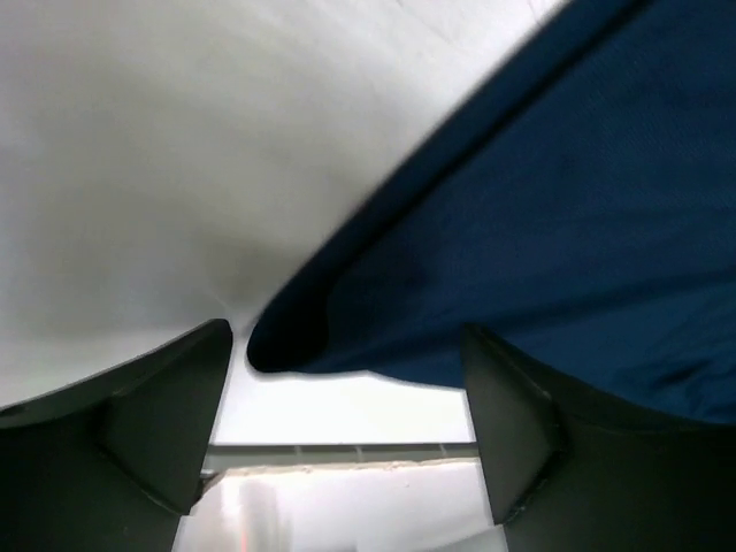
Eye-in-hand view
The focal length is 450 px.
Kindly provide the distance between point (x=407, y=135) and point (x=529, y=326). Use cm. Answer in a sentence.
It's about 12.7 centimetres.

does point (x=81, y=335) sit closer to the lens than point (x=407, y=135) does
no

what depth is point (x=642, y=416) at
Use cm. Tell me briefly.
Depth: 7.1 centimetres.

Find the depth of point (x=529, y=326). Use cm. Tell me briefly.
Roughly 20.2 centimetres from the viewpoint.

